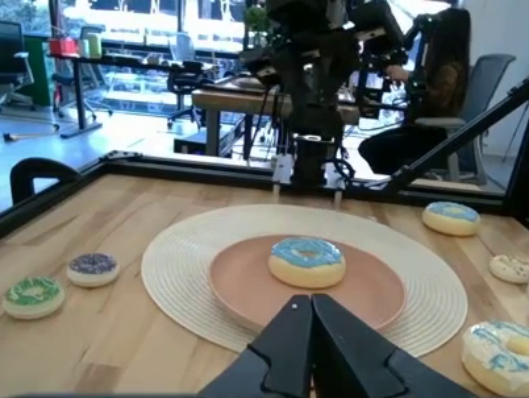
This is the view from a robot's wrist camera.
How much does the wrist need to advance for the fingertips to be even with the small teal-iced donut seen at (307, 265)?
30.3 cm
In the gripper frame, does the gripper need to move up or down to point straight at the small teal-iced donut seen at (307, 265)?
down
